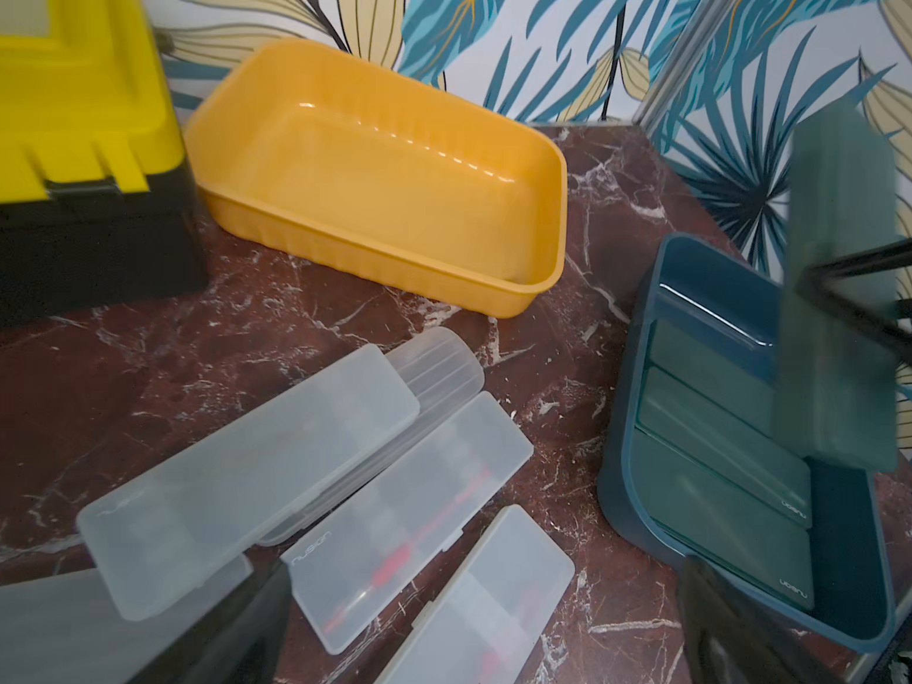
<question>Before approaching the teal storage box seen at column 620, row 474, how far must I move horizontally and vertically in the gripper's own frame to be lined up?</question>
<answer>107 mm right, 128 mm down</answer>
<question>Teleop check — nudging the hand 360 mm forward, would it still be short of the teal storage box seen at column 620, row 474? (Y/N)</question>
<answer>N</answer>
